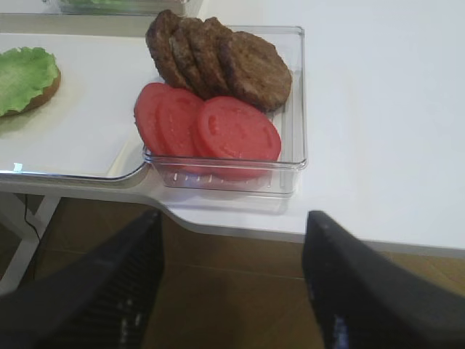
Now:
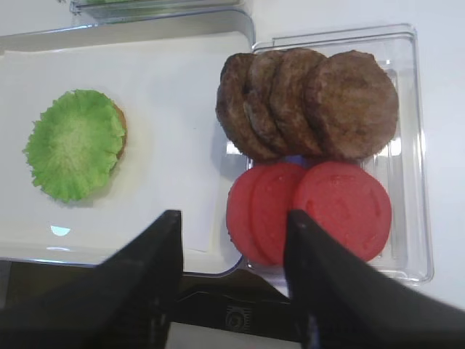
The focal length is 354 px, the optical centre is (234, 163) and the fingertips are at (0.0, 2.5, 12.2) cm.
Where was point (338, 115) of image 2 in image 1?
[244, 65]
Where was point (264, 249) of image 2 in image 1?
[167, 141]
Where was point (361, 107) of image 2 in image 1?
[262, 70]
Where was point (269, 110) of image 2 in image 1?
[189, 43]
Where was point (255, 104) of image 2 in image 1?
[179, 36]
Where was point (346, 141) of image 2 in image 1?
[248, 82]
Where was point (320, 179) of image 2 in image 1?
[224, 106]
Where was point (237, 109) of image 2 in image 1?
[164, 37]
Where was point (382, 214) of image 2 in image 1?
[273, 146]
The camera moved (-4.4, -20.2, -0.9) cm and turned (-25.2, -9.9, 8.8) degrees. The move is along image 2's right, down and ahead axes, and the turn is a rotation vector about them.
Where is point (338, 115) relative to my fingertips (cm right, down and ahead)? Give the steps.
In image 1: (244, 65)
Lens distortion: small
With the camera's turn undone = (244, 65) rotated by (25.2, 9.9, -8.8) degrees = (284, -151)
Shift in y = -151 - 115 = -266 px
Pixels from centre = -151 - 163 = -314 px
Depth = (focal length * move down - pixels from centre * move ahead) / shift = (354 * (-20.2) - (-314) * (-0.9)) / (-266) = (-7150.8 - 282.6) / (-266) = -7433.4 / (-266) = 27.9 cm
Right of the camera = (x - centre x) * depth / focal length = (338 - 234) * 27.9 / 354 = 8.2 cm
Down from the camera = (y - centre y) * depth / focal length = (115 - 163) * 27.9 / 354 = -3.8 cm
From the fingertips = (right, down, depth) - fingertips = (8.2, -3.8, 27.9) - (0.0, 2.5, 12.2) = (8.2, -6.3, 15.7) cm
Between the fingers? no
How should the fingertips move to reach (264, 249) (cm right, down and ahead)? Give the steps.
In image 1: (167, 141)
Lens distortion: small
With the camera's turn undone = (167, 141) rotated by (25.2, 9.9, -8.8) degrees = (209, -21)
Shift in y = -21 - 249 = -270 px
Pixels from centre = -21 - 163 = -184 px
Depth = (focal length * move down - pixels from centre * move ahead) / shift = (354 * (-20.2) - (-184) * (-0.9)) / (-270) = (-7150.8 - 165.6) / (-270) = -7316.4 / (-270) = 27.1 cm
Right of the camera = (x - centre x) * depth / focal length = (264 - 234) * 27.1 / 354 = 2.3 cm
Down from the camera = (y - centre y) * depth / focal length = (249 - 163) * 27.1 / 354 = 6.6 cm
From the fingertips = (right, down, depth) - fingertips = (2.3, 6.6, 27.1) - (0.0, 2.5, 12.2) = (2.3, 4.1, 14.9) cm
Between the fingers? no
